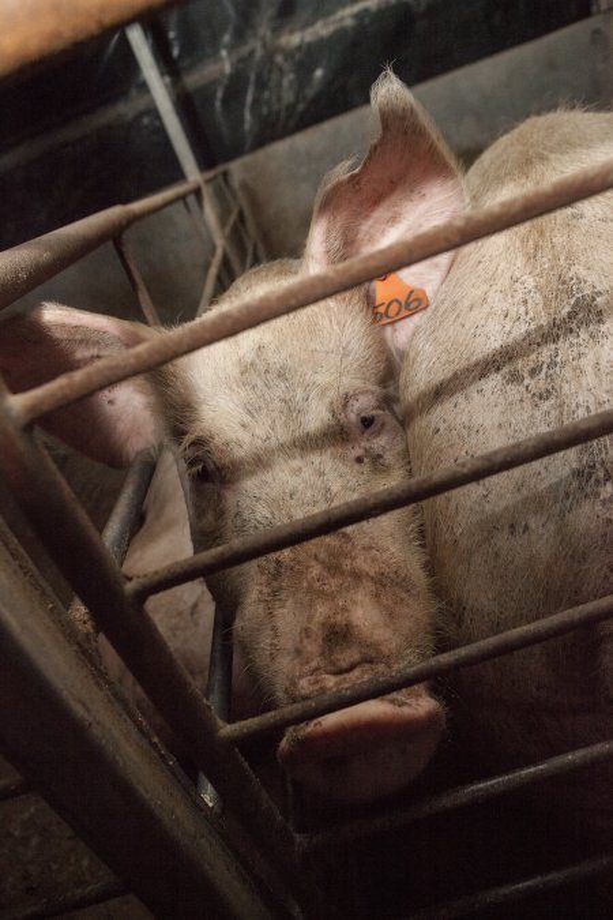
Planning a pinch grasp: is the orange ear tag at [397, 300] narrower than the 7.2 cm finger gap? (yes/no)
Yes.
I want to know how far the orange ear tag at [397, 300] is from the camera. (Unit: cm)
72.1
